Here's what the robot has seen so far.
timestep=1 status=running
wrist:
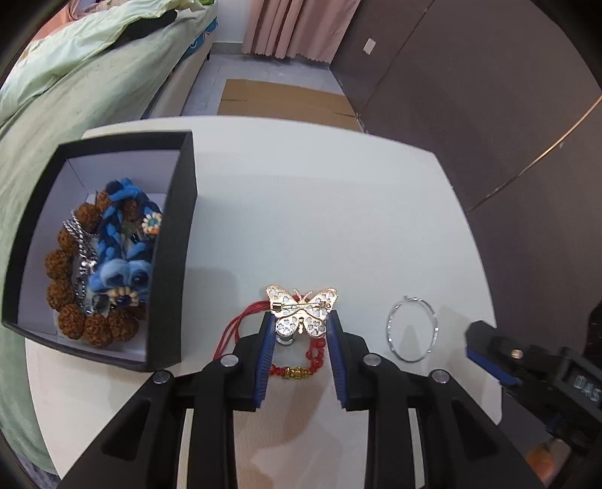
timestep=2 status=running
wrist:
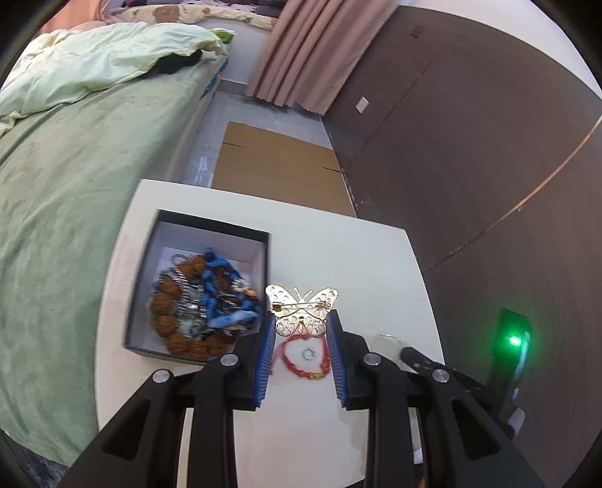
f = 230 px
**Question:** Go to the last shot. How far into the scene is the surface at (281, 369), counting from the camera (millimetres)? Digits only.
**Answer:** 206

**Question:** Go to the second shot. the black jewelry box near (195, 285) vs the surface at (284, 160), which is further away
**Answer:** surface at (284, 160)

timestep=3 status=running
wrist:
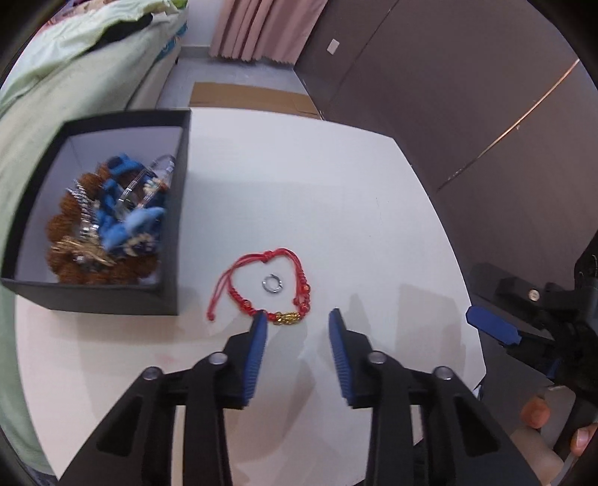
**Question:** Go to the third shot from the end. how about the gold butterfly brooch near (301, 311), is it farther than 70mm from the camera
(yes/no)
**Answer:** Yes

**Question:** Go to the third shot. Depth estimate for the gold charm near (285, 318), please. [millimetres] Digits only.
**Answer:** 141

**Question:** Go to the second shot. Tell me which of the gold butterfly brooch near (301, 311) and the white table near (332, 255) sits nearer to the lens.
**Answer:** gold butterfly brooch

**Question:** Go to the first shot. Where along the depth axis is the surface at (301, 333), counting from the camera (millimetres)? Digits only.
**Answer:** 137

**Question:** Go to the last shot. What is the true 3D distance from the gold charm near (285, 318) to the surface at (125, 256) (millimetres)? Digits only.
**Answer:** 104

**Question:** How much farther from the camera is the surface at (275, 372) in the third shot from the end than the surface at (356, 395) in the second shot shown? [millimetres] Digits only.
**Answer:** 56

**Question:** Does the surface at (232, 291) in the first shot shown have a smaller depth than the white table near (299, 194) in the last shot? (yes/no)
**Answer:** Yes

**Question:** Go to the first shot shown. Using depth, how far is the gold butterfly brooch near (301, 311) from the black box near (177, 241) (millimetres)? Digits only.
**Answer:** 79

